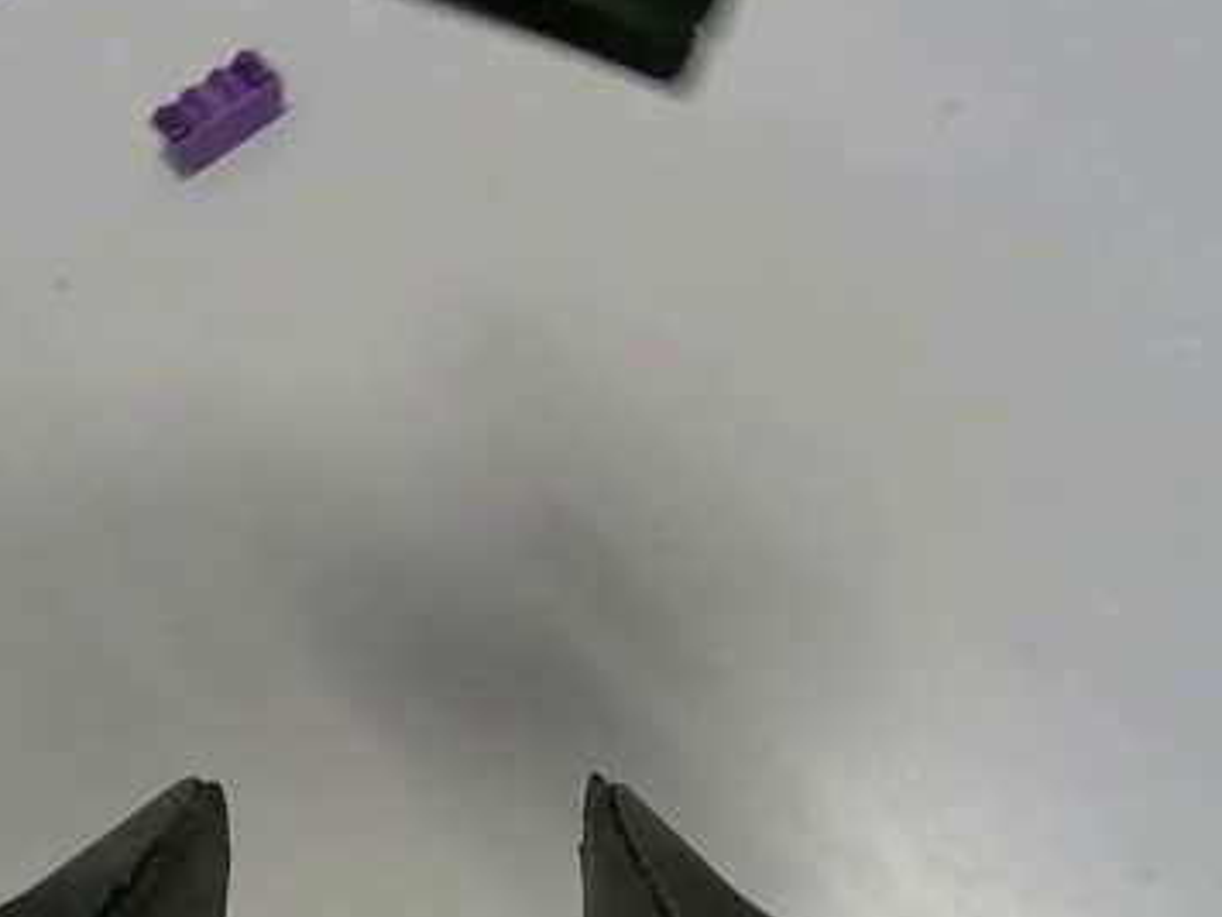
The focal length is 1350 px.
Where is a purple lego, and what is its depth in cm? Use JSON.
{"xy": [221, 111], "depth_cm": 64.7}
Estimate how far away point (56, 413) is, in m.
0.607
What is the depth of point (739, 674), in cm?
45.5
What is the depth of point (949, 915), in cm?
40.0
